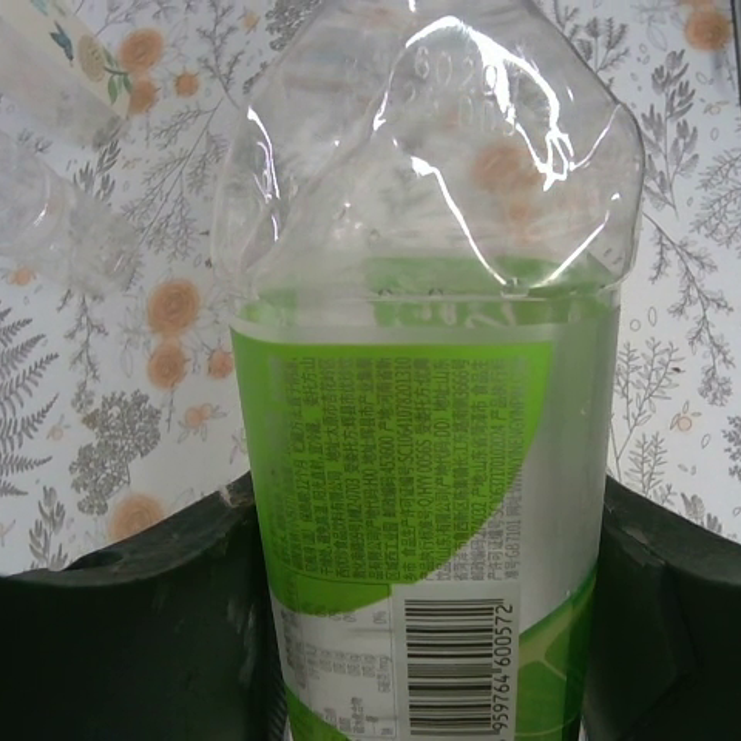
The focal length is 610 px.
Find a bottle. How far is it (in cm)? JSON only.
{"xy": [5, 204], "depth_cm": 33.1}
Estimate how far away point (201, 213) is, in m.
0.425
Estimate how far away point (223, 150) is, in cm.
43.2
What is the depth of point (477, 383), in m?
0.068
